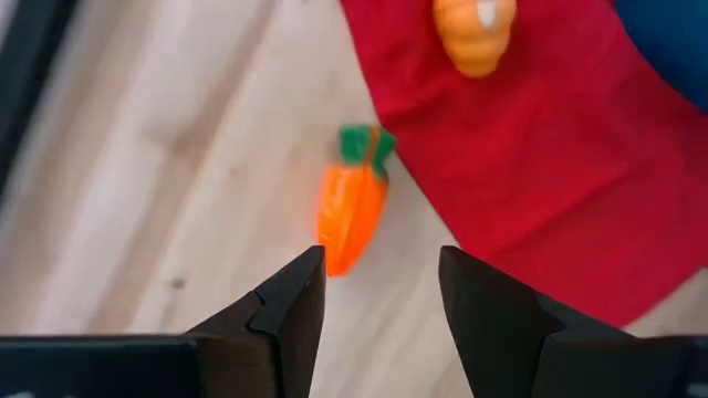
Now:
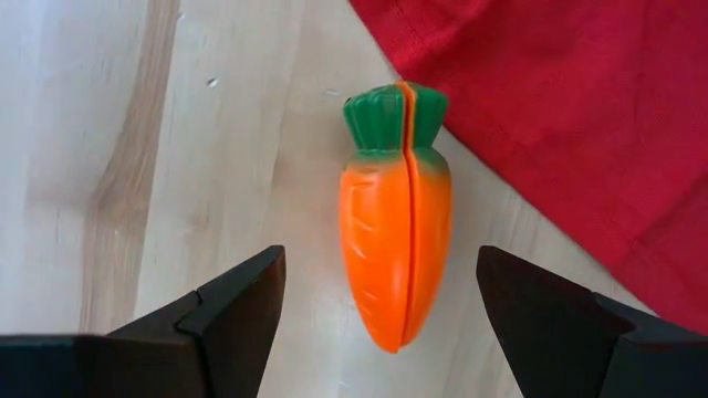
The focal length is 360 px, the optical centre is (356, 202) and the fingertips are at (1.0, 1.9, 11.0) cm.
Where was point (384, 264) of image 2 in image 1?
[339, 224]
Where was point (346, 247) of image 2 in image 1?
[320, 209]
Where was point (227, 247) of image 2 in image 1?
[249, 193]
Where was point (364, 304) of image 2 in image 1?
[322, 241]
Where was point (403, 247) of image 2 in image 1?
[350, 216]
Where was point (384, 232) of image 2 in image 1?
[343, 206]
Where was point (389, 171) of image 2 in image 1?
[354, 172]
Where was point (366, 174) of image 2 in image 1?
[342, 170]
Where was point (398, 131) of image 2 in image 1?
[365, 151]
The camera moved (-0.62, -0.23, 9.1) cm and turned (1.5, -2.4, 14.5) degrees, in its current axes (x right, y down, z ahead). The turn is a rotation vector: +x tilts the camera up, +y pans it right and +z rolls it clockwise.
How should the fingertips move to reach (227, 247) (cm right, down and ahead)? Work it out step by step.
In image 1: (249, 193)
Lens distortion: small
With the camera's turn undone = (249, 193) rotated by (-1.5, 2.4, -14.5) degrees = (267, 227)
Parallax in x = 267 - 227 = 40 px
Pixels from centre = 267 - 356 = -89 px
Depth = (focal length · move right - pixels from centre · move ahead) / parallax = (360 · (-0.62) - (-89) · 9.1) / 40 = (-223.2 - (-809.9)) / 40 = 586.7 / 40 = 14.7 cm
Right of the camera = (x - centre x) · depth / focal length = (227 - 356) · 14.7 / 360 = -5.3 cm
Down from the camera = (y - centre y) · depth / focal length = (247 - 202) · 14.7 / 360 = 1.8 cm
From the fingertips = (right, down, depth) - fingertips = (-5.3, 1.8, 14.7) - (1.0, 1.9, 11.0) = (-6.3, -0.1, 3.7) cm
Is that point where the fingertips would close? no
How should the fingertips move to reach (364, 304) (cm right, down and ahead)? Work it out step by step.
In image 1: (322, 241)
Lens distortion: small
With the camera's turn undone = (322, 241) rotated by (-1.5, 2.4, -14.5) degrees = (349, 256)
Parallax in y = 256 - 304 = -48 px
Pixels from centre = 256 - 202 = 54 px
Depth = (focal length · move down - pixels from centre · move ahead) / parallax = (360 · (-0.23) - 54 · 9.1) / (-48) = (-82.8 - 491.4) / (-48) = -574.2 / (-48) = 12.0 cm
Right of the camera = (x - centre x) · depth / focal length = (364 - 356) · 12.0 / 360 = 0.3 cm
Down from the camera = (y - centre y) · depth / focal length = (304 - 202) · 12.0 / 360 = 3.4 cm
From the fingertips = (right, down, depth) - fingertips = (0.3, 3.4, 12.0) - (1.0, 1.9, 11.0) = (-0.7, 1.5, 1.0) cm
Is that point where the fingertips would close? maybe
